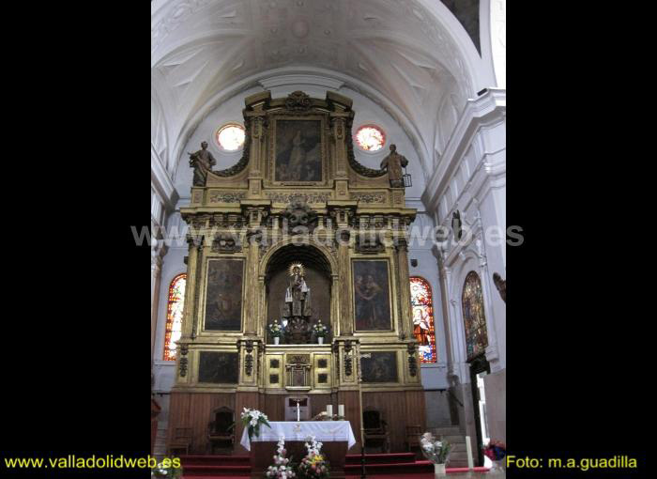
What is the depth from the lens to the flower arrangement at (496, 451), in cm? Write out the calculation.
Edges: (483, 451), (506, 451)
Physical size parallel to the image plane ≈ 26.5 cm
Apparent size = 506 − 483 = 23 px
Focal length ≈ 500 px
Depth = focal length × physical size ÷ apparent size = 500 × 26.5 ÷ 23 = 576.1 cm
